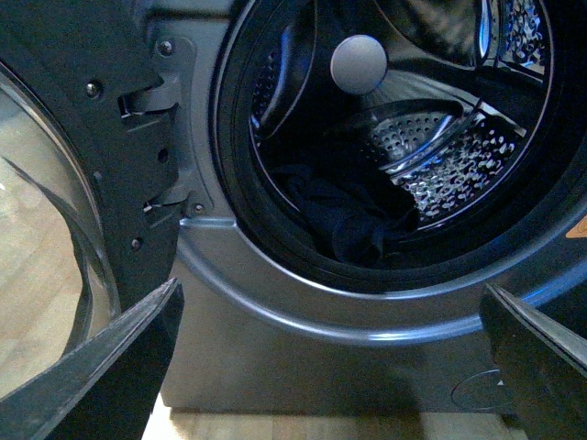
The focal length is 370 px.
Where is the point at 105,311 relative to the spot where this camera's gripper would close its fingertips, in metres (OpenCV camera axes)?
(-0.131, 0.036, 0.131)

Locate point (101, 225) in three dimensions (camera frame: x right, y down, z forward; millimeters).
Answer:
(-136, 0, 259)

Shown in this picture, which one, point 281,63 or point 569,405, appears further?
point 281,63

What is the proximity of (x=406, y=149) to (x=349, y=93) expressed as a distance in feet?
0.544

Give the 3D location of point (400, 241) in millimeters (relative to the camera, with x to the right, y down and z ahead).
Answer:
(141, 21, 482)

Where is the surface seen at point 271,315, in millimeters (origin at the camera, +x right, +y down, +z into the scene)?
(-27, 114, 462)

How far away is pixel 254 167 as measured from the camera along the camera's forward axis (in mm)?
396

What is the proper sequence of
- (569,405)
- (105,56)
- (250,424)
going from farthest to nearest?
(250,424) → (105,56) → (569,405)

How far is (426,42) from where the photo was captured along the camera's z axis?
2.245 ft

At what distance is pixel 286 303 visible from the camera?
1.507 feet

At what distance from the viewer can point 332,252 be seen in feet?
1.476

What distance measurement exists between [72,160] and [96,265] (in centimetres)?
6.8

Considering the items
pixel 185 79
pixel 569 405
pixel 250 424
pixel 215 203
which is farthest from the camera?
pixel 250 424

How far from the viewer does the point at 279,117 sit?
712mm

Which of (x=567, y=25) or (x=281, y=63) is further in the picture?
(x=281, y=63)

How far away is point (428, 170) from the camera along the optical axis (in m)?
0.693

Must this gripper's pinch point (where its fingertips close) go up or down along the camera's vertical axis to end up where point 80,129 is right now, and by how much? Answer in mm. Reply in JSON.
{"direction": "up", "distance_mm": 78}

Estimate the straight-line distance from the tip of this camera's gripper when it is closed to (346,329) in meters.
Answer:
0.402

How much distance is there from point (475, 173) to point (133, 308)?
549 millimetres

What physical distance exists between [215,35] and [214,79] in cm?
3.4

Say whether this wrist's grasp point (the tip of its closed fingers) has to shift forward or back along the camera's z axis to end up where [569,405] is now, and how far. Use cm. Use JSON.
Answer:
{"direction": "back", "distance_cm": 3.0}

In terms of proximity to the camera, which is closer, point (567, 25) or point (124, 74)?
point (124, 74)

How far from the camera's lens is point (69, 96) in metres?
0.215

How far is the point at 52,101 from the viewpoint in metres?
0.206

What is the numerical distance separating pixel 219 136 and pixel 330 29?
0.452 meters

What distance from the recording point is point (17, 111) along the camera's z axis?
0.612ft

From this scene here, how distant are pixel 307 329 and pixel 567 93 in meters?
0.383
